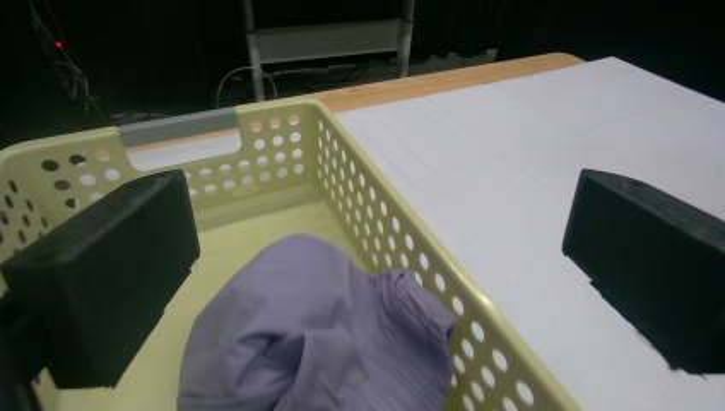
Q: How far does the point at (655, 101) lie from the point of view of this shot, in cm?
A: It's 54.5 cm away.
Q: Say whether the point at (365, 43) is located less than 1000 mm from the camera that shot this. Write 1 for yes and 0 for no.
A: 0
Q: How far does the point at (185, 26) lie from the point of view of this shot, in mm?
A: 1351 mm.
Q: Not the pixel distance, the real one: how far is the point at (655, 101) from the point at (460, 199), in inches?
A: About 16.7 in.
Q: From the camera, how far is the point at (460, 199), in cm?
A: Depth: 34.3 cm.
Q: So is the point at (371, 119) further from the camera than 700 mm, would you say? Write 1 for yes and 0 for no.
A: 0
